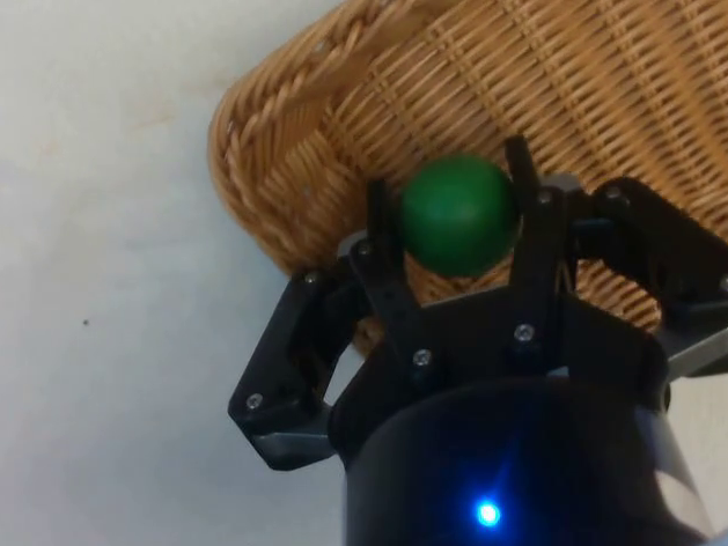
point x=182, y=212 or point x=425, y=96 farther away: point x=182, y=212
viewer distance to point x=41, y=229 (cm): 32.8
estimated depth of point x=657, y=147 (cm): 28.2
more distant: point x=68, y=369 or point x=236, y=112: point x=68, y=369
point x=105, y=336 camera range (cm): 35.9
